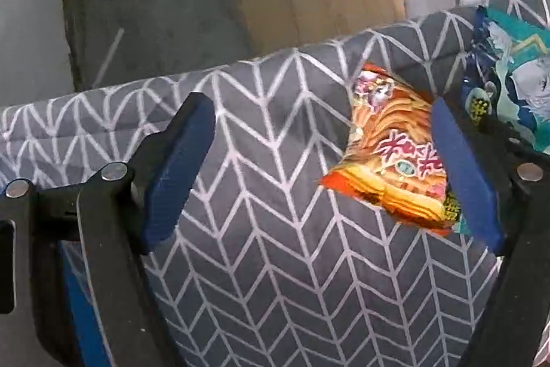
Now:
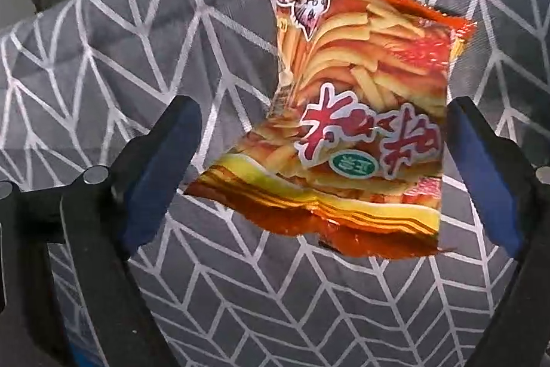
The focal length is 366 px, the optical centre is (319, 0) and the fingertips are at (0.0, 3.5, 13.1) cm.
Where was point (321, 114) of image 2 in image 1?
[391, 143]
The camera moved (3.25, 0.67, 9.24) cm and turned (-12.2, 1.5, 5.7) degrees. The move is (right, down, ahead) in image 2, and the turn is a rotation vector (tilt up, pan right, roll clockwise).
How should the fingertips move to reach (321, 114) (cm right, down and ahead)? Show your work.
Same point in image 1: (391, 143)
Lens distortion: too large to triangulate
Depth by eye ≈ 9.1 cm
Right of the camera = (x − centre x) × depth / focal length = (321 − 319) × 9.1 / 366 = 0.0 cm
Down from the camera = (y − centre y) × depth / focal length = (114 − 0) × 9.1 / 366 = 2.8 cm
From the fingertips = (right, down, depth) − fingertips = (0.0, 2.8, 9.1) − (0.0, 3.5, 13.1) = (0.0, -0.7, -4.0) cm
Between the fingers? maybe
